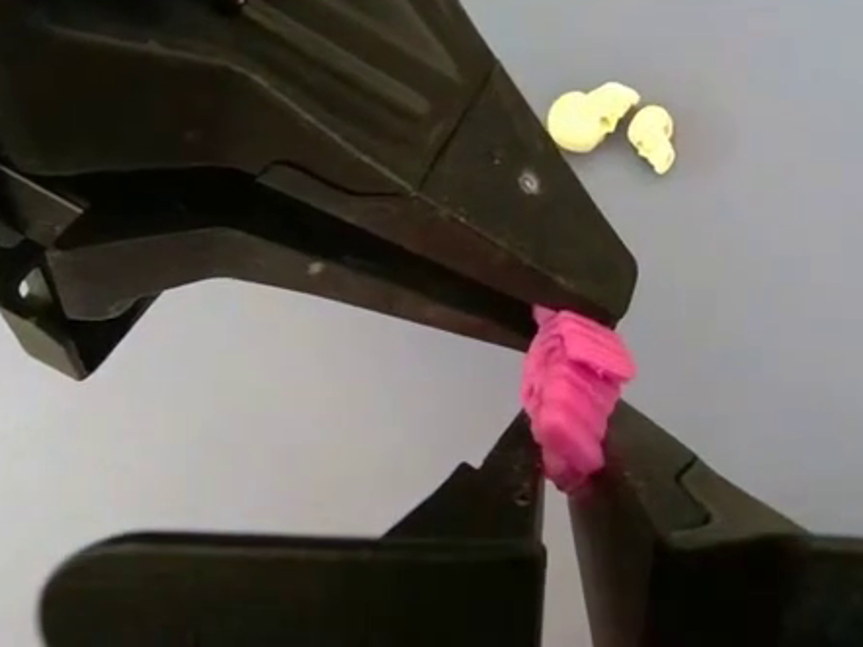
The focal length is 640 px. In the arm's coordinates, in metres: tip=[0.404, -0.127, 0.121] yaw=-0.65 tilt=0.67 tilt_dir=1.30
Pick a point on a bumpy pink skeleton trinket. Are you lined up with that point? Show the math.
Bumpy pink skeleton trinket: at (569, 391)
Spot straight below the gripper: (601, 443)
Offset right in the picture ≈ 0.009 m (measured in the arm's xy plane; from this camera angle, the point appears left of the landing spot)
Offset up in the picture ≈ 0.001 m
Picture right, in the arm's axes = (cos(yaw), sin(yaw)) = (cos(-0.65), sin(-0.65)) = (0.796, -0.605)
Picture up, in the arm's axes = (-sin(yaw), cos(yaw)) = (0.605, 0.796)
Move = offset right × picture right + offset up × picture up = 0.009 × (0.796, -0.605) + 0.001 × (0.605, 0.796) = (0.008, -0.005) m
New position = tip + move = (0.404, -0.127) + (0.008, -0.005) = (0.412, -0.132) m
Length of the move = √(0.008² + (-0.005)²) = 0.009 m
Lined up (within 0.02 m)? 0.009 < 0.02, so yes
